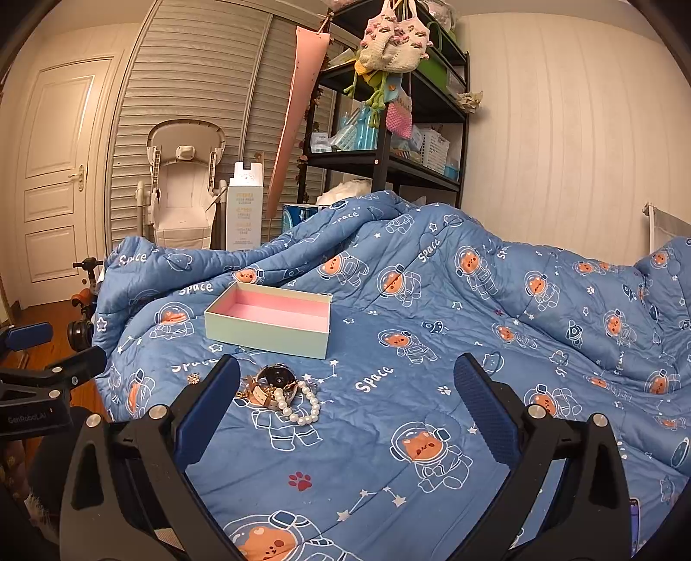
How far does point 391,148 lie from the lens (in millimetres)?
920

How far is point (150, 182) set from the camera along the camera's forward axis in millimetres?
1156

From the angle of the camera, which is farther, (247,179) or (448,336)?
(247,179)

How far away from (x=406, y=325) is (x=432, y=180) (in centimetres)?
89.2

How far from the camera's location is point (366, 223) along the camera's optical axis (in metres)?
0.700

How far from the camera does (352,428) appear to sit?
0.878ft

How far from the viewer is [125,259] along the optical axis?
399mm

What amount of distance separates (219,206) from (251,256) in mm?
994

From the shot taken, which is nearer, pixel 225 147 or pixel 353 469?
pixel 353 469

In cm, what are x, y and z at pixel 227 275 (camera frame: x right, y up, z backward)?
(-25.8, 0.6, -54.4)

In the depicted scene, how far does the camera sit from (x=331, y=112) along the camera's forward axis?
2.033 metres

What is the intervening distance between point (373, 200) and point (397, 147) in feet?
1.140

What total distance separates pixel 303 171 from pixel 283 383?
1.113 m

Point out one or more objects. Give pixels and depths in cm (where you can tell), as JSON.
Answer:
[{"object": "blue space-print quilt", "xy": [389, 466], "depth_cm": 21.7}, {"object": "brooch", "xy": [193, 379]}, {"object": "pearls", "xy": [302, 406], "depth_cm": 29.4}, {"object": "watch", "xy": [277, 380], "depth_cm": 30.7}]

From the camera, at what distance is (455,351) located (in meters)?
0.454

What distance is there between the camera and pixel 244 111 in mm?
1426

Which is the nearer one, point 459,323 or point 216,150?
point 459,323

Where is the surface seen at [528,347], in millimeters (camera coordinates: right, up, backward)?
(406, -152, -472)
